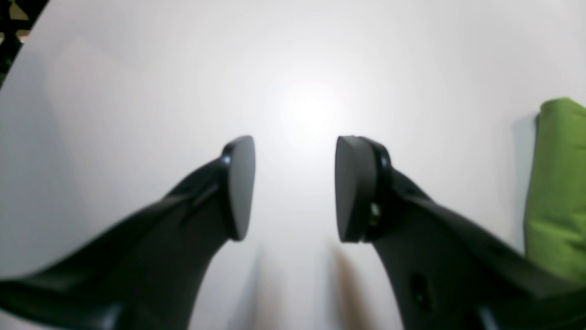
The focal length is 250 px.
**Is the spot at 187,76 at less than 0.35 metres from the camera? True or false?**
true

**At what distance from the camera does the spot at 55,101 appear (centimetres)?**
about 24.0 centimetres

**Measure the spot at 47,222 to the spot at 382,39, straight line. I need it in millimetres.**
about 335 millimetres

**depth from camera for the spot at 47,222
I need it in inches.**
about 8.2 inches

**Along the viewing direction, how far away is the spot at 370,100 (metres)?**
about 0.212 metres

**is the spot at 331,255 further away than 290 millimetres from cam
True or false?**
false

